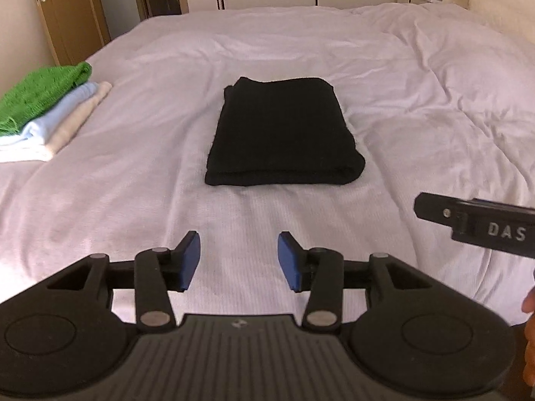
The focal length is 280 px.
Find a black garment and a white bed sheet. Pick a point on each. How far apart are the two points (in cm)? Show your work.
Black garment: pixel (278, 132), depth ≈ 41.5 cm
White bed sheet: pixel (446, 104), depth ≈ 51.1 cm
Gap in the image plane ≈ 42.4 cm
Depth gap = 51.1 - 41.5 = 9.6 cm
Straight-line distance = √(gap in the image plane² + depth gap²) = √(42.4² + 9.6²) = 43.5 cm
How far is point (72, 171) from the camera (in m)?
0.413
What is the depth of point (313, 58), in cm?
73.3
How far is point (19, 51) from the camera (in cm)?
126.9
